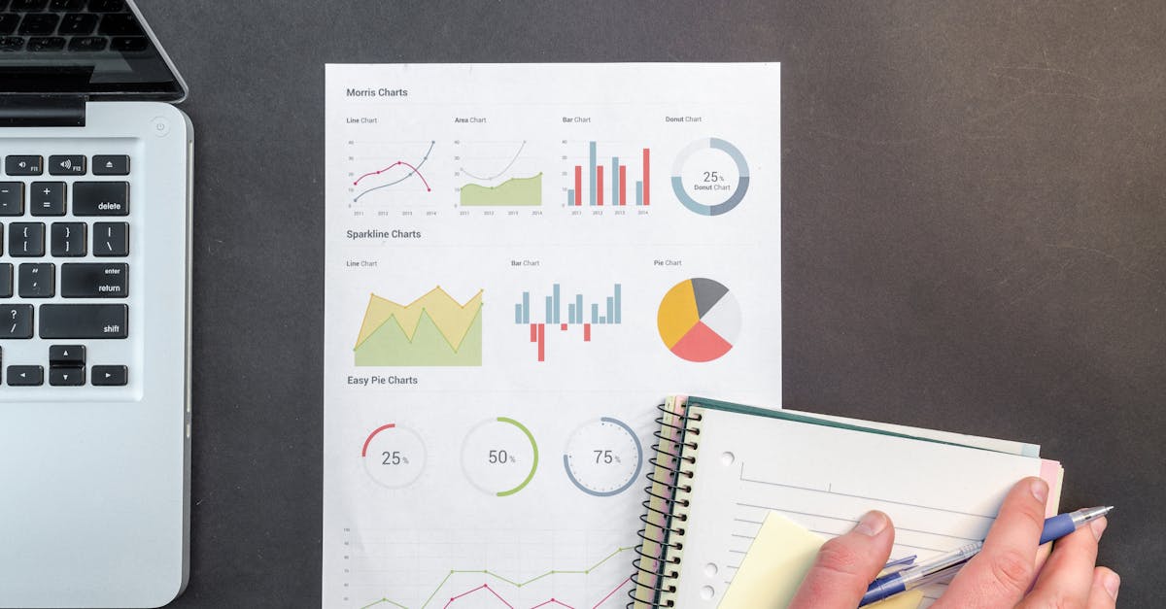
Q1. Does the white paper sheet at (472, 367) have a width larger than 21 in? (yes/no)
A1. no

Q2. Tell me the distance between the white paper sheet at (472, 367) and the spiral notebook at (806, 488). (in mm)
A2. 159 mm or so.

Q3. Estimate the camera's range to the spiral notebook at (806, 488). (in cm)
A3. That's 39.8 cm.

